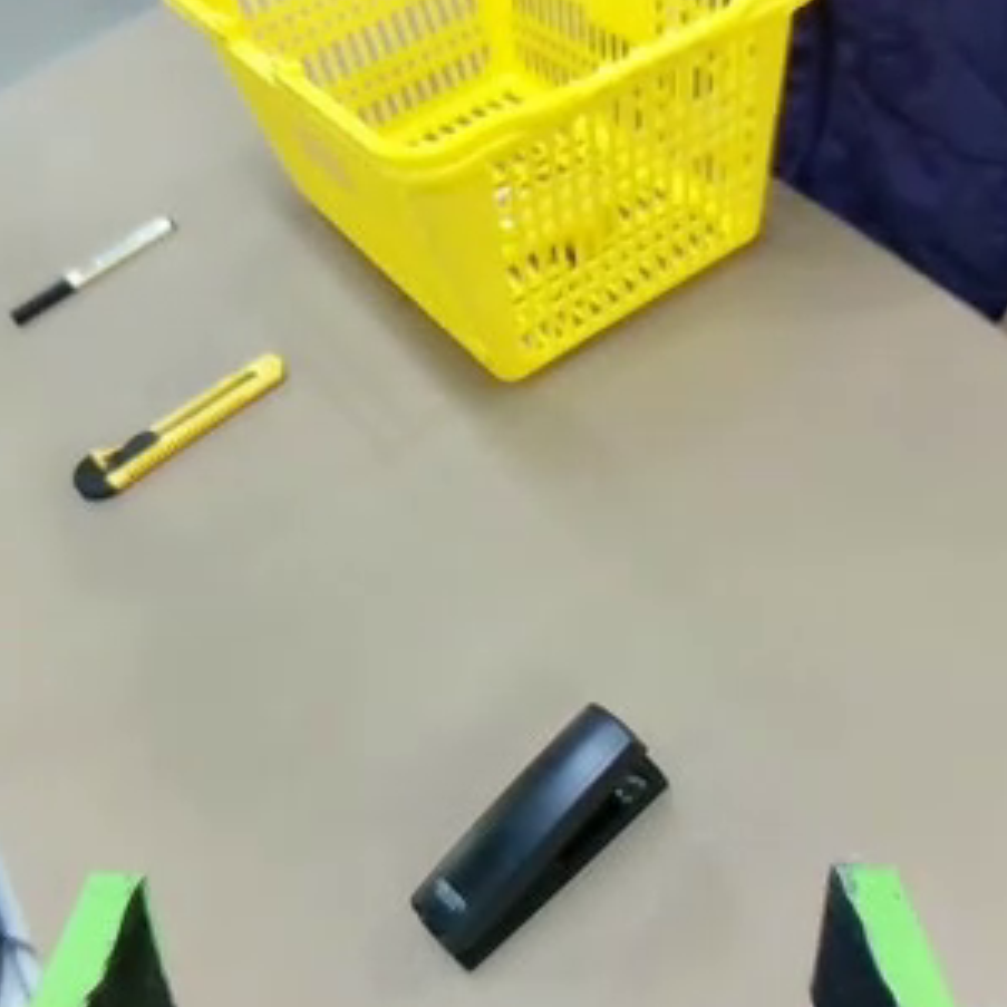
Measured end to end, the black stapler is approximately 113 mm.
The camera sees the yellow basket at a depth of 858 mm.
